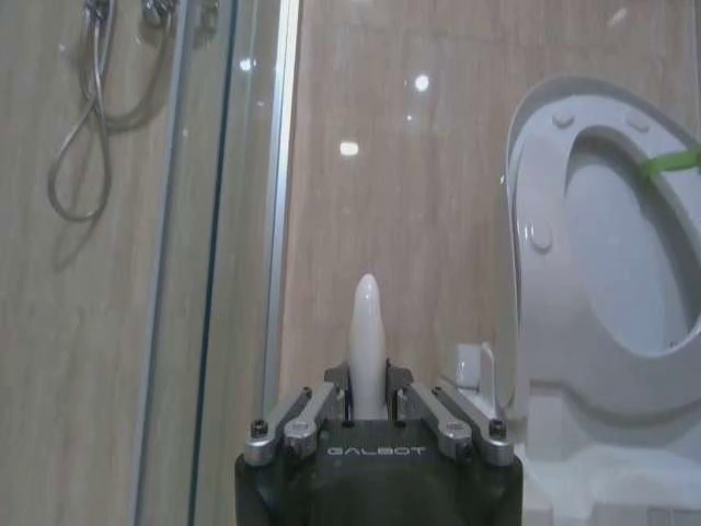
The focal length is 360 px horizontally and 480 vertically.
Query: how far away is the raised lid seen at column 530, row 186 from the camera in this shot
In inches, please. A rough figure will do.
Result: roughly 23 inches
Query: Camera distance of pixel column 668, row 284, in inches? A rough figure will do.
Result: roughly 23 inches
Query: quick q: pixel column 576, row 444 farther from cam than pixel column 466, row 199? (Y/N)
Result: N
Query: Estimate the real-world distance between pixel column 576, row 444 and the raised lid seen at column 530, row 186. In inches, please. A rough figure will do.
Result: roughly 12 inches
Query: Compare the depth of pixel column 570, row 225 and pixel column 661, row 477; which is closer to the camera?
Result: pixel column 661, row 477
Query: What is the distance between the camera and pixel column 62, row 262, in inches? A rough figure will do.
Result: roughly 32 inches
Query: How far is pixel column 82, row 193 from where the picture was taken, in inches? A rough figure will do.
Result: roughly 33 inches
